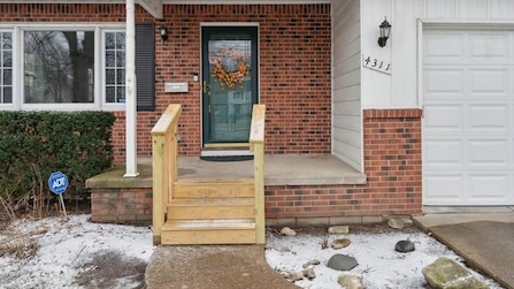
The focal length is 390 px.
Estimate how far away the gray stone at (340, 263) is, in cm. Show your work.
Opposite edges: (327, 260), (358, 264)
True size: about 25.5 cm
Apparent size = sqrt((358 - 327)^2 + (264 - 260)^2) = 31 px
Distance from the camera = focal length * true size / apparent size = 390 * 25.5 / 31 = 320.8 cm
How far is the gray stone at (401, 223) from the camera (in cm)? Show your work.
Opposite edges: (386, 223), (413, 223)
True size: about 28.6 cm
Apparent size = 413 - 386 = 27 px
Distance from the camera = focal length * true size / apparent size = 390 * 28.6 / 27 = 413.1 cm
